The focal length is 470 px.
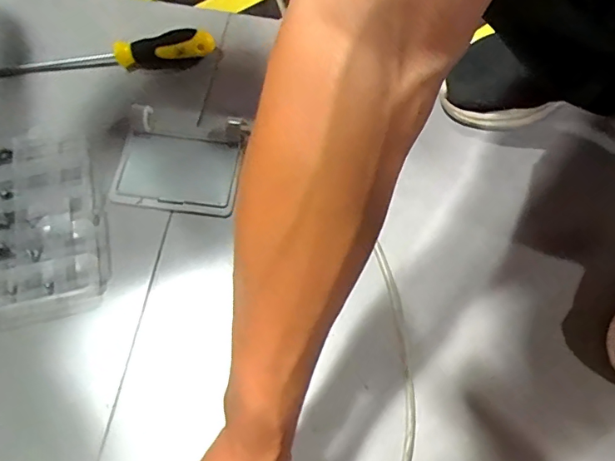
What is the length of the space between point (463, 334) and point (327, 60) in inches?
13.18

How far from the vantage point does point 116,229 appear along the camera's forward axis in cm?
46.6

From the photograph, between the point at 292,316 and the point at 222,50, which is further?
the point at 222,50

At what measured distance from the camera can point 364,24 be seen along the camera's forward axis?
0.156 metres

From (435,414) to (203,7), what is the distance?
19.22 inches

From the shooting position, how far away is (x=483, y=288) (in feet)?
1.442

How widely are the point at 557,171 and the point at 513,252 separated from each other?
4.00 inches

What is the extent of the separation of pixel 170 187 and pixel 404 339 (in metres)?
0.267

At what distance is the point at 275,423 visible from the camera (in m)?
0.253

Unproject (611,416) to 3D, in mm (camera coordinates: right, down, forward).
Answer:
(267, 164, 396)

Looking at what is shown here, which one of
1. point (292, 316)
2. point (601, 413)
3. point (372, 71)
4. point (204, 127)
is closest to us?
point (372, 71)

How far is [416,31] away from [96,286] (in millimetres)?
387

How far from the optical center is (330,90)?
16.1 centimetres

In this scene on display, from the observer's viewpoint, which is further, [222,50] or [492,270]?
[222,50]

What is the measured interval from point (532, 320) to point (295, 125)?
1.162ft

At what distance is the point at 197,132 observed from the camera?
499 millimetres

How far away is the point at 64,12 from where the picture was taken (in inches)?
23.34

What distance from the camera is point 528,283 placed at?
0.439 meters

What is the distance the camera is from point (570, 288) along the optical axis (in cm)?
43.6

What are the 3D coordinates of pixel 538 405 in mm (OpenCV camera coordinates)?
(203, 154, 399)

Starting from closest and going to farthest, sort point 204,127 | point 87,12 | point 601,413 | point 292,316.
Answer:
point 292,316 < point 601,413 < point 204,127 < point 87,12

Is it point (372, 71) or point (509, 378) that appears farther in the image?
point (509, 378)

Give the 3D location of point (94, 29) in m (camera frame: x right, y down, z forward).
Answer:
(-0.258, -0.245, 0.599)
